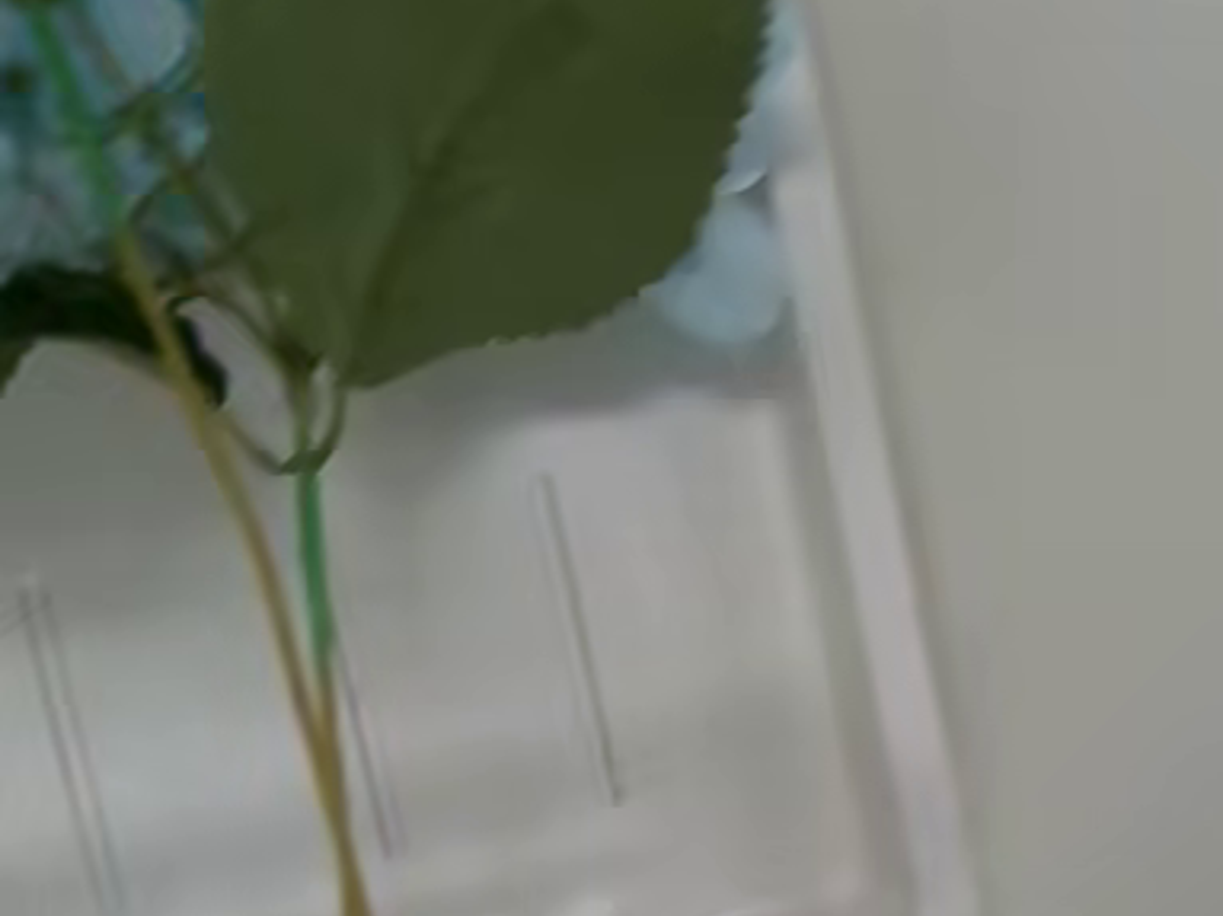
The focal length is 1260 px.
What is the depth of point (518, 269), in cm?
22.9
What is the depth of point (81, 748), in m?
0.265
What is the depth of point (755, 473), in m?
0.282
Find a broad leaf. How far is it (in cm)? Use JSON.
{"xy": [432, 75], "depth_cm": 20.4}
